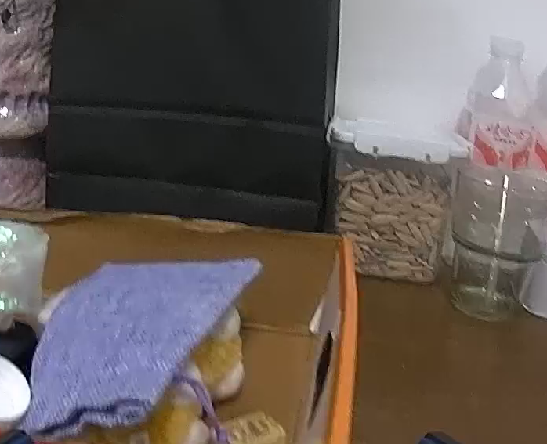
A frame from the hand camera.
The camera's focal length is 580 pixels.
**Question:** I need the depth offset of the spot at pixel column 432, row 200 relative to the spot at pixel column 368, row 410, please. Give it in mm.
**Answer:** It's 167 mm deeper.

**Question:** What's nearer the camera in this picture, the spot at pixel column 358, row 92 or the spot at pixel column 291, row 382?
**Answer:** The spot at pixel column 291, row 382 is closest.

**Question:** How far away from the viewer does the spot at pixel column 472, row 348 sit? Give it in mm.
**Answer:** 390 mm from the camera.

